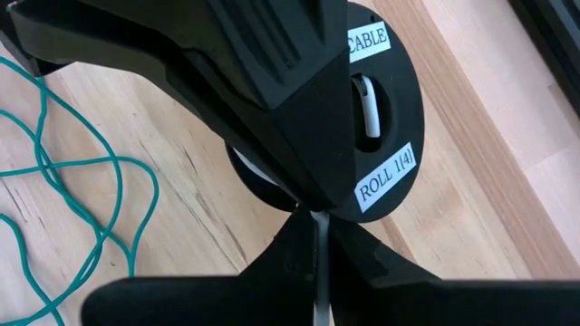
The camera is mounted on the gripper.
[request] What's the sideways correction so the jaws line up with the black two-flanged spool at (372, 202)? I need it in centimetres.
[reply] 1.5 to the right
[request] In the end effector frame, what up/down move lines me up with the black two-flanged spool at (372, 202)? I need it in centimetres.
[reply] 1.1 up
